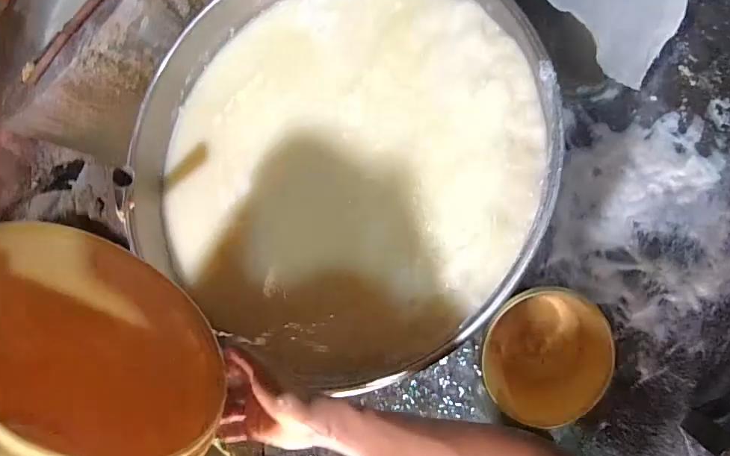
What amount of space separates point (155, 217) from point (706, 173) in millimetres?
1578

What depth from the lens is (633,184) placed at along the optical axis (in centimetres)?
126.5

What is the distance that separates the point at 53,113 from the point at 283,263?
0.916m

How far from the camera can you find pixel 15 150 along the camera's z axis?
215.1 centimetres

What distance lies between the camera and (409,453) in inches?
15.15

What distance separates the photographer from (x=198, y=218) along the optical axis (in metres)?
0.851

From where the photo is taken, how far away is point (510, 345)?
50.81 inches

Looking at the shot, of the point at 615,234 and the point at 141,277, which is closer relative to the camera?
the point at 141,277

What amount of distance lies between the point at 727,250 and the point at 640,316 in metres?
0.395

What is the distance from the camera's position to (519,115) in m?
0.669

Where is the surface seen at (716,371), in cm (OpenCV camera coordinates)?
(117.8, 42.8, 113.3)

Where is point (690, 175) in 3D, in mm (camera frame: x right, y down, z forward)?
(1048, -193, 1204)

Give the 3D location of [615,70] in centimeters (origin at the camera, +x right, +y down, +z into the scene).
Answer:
(61.4, -39.3, 95.7)

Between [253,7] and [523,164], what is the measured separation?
0.637 m

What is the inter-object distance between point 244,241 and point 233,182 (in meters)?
0.116

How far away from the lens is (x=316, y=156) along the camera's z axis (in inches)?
30.65

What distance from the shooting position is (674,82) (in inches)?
50.48

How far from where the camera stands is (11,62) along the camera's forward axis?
1362 mm

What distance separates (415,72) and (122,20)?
0.784m
